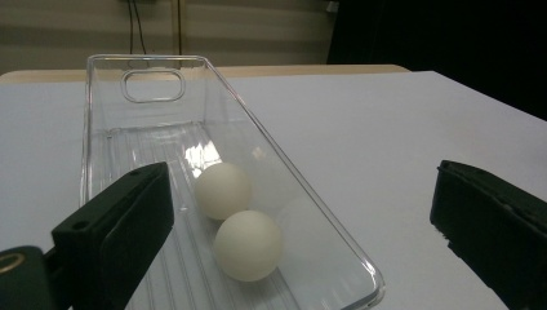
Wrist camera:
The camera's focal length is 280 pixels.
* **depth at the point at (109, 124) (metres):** 0.272
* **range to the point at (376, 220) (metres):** 0.237
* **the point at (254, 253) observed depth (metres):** 0.155
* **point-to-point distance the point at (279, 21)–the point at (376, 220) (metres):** 1.548
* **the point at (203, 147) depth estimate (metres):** 0.279
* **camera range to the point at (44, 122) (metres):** 0.274
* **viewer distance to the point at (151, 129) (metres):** 0.288
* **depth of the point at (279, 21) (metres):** 1.559
